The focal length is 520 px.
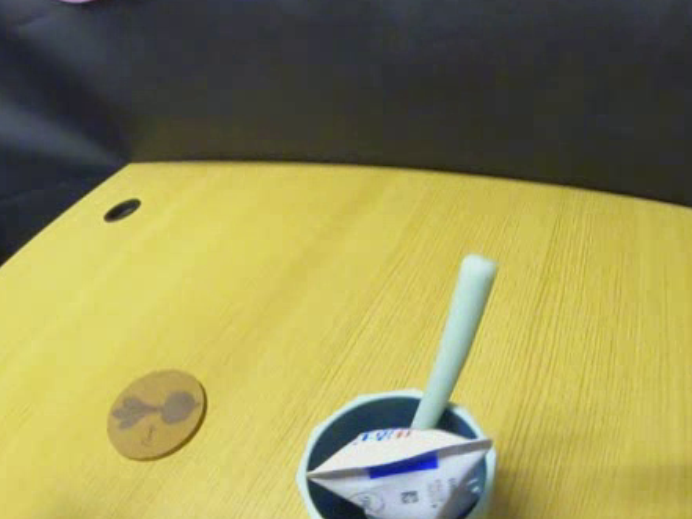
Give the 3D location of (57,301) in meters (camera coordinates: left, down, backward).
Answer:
(0.327, 0.039, -0.500)

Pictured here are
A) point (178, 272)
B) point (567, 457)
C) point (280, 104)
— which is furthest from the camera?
point (280, 104)

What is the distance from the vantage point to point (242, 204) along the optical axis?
584mm

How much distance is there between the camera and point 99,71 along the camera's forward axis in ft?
1.84

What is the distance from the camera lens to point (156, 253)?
1.776ft

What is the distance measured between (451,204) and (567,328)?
0.22 meters

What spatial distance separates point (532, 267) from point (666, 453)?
212 mm

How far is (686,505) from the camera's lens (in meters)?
0.20

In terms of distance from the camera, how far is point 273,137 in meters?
0.62

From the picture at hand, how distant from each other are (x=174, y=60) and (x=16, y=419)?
1.587 ft

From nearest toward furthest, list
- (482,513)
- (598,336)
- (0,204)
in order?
(482,513) → (598,336) → (0,204)

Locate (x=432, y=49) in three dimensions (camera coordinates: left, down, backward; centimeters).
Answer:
(-7.9, -24.6, -46.7)

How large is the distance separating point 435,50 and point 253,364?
1.240 feet

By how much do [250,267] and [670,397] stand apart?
1.241 feet

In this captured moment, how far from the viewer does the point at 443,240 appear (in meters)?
0.46

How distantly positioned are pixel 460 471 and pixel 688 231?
419 millimetres

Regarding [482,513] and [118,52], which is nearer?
[482,513]

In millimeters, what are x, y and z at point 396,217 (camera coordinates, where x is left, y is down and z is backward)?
(-50, -49, -506)

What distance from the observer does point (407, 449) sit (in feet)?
0.51

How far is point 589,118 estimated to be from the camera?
446 mm

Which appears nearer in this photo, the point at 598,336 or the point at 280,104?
the point at 598,336

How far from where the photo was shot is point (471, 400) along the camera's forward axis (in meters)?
0.30

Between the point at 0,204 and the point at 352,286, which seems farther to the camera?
the point at 0,204
